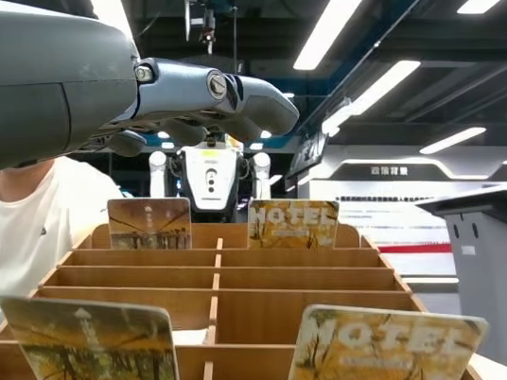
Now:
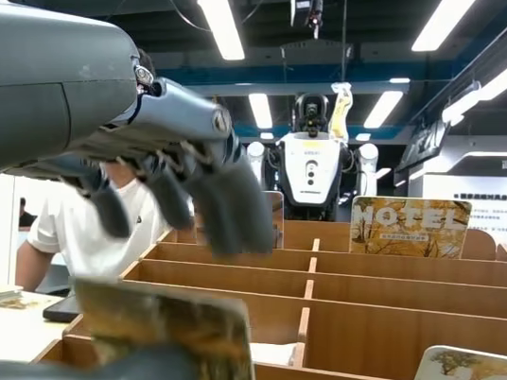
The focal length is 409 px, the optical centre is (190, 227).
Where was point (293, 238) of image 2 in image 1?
[200, 239]
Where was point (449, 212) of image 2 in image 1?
[323, 210]
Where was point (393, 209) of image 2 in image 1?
[280, 209]
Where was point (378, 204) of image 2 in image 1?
[269, 206]
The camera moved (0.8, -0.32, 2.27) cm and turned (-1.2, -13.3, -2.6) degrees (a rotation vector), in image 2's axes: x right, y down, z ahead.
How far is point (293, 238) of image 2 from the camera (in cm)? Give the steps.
In image 1: (200, 239)
Lens distortion: small
Corrected for the turn = (200, 239) rotated by (1.2, 13.3, 2.6) degrees = (297, 233)
Shift in y = 233 − 238 = -5 px, too small to triangulate
Depth ≈ 27.2 cm
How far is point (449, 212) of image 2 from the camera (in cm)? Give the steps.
In image 1: (323, 210)
Lens distortion: small
Corrected for the turn = (323, 210) rotated by (1.2, 13.3, 2.6) degrees = (440, 208)
Shift in x = 440 − 449 = -9 px, too small to triangulate
Depth ≈ 21.2 cm
